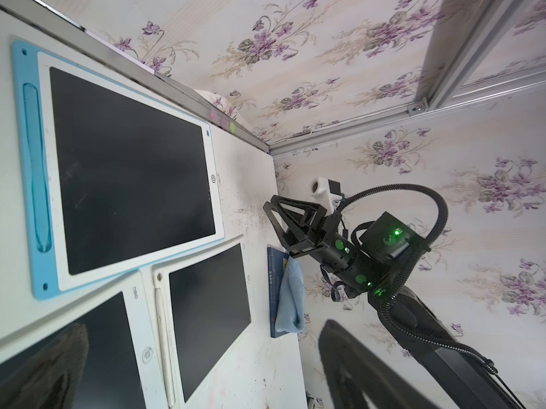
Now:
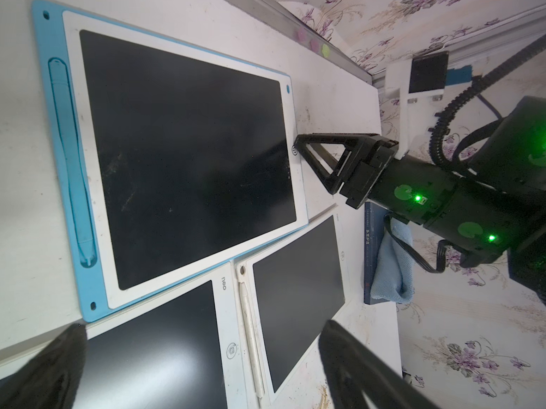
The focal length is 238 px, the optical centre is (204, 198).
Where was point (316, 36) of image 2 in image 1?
[224, 116]
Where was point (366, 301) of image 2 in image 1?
[272, 335]
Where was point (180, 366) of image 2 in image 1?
out of view
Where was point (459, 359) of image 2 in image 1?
hidden
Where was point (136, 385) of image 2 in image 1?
out of view
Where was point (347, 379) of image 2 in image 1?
on the gripper
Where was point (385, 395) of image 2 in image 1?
on the gripper
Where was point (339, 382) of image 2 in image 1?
on the gripper
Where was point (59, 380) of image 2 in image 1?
on the gripper
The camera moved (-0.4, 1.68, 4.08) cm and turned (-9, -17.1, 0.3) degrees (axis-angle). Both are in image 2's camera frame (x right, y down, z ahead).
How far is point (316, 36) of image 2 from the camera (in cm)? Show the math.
Same point in image 1: (224, 116)
Lens distortion: small, but non-square pixels can throw off triangulation
Estimated depth ~ 41.6 cm
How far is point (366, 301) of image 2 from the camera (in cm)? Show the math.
Same point in image 1: (272, 335)
Lens distortion: small, but non-square pixels can throw off triangulation
Estimated depth ~ 44.9 cm
